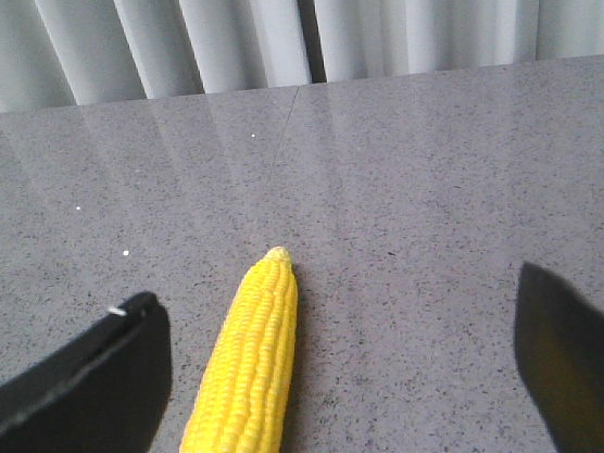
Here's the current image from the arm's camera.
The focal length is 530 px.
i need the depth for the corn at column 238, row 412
Somewhere near 27.1 cm.
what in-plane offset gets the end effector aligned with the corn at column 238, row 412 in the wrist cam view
5.3 cm left and 13.4 cm down, roughly.
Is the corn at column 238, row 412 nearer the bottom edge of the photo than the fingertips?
Yes.
